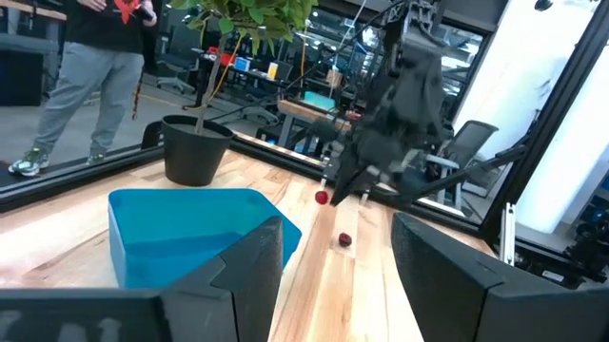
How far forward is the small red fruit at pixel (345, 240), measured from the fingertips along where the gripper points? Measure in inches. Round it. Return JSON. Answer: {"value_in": 14}
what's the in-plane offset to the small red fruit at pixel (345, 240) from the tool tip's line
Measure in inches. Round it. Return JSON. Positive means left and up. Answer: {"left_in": -2, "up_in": -9}
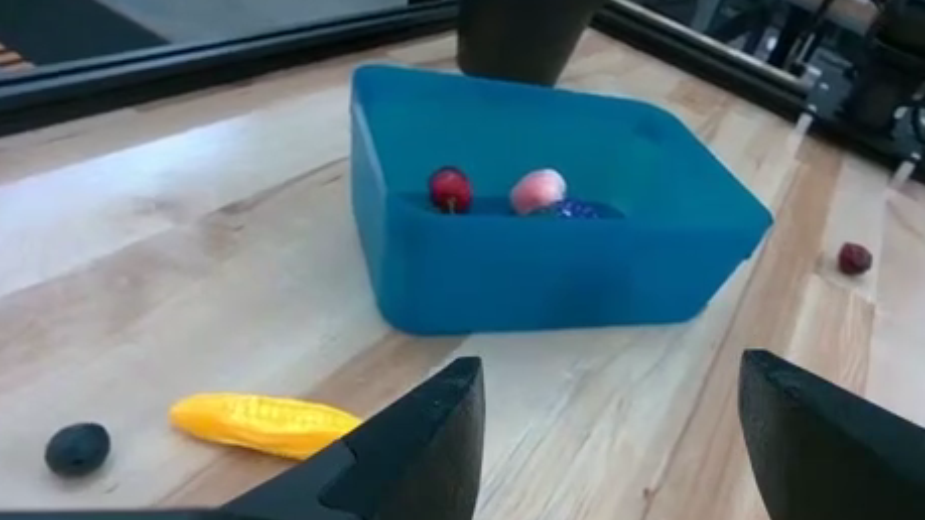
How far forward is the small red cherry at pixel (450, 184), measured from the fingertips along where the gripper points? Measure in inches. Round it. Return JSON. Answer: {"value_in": 10}
